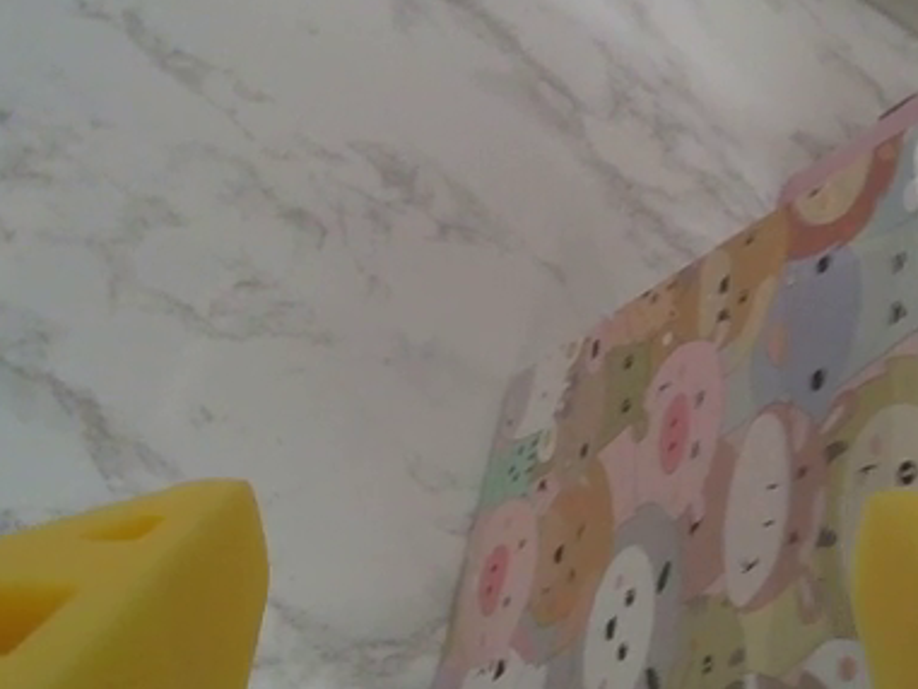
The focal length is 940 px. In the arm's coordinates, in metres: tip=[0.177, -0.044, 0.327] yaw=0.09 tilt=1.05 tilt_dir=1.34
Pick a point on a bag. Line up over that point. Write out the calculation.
Bag: pixel (702, 562)
Spot straight below the gripper: (148, 651)
Gap right in the picture ≈ 0.122 m
Gap up in the picture ≈ 0.022 m
Picture right, in the arm's axes = (cos(yaw), sin(yaw)) = (cos(0.09), sin(0.09)) = (0.996, 0.090)
Picture up, in the arm's axes = (-sin(yaw), cos(yaw)) = (-0.090, 0.996)
Move = gap right × picture right + gap up × picture up = 0.122 × (0.996, 0.090) + 0.022 × (-0.090, 0.996) = (0.120, 0.033) m
Target = tip + move = (0.177, -0.044) + (0.120, 0.033) = (0.297, -0.011) m
Length of the move = √(0.120² + 0.033²) = 0.124 m
Lined up already (within 0.02 m)? 0.124 ≥ 0.02, so no
